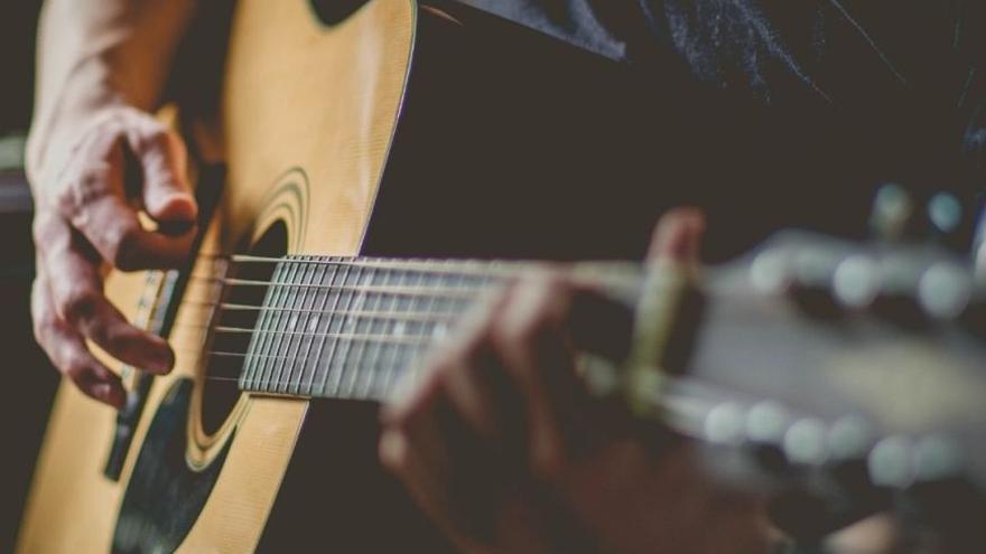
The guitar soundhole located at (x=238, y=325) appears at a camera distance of 619 mm.
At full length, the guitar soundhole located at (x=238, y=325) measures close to 100 mm.
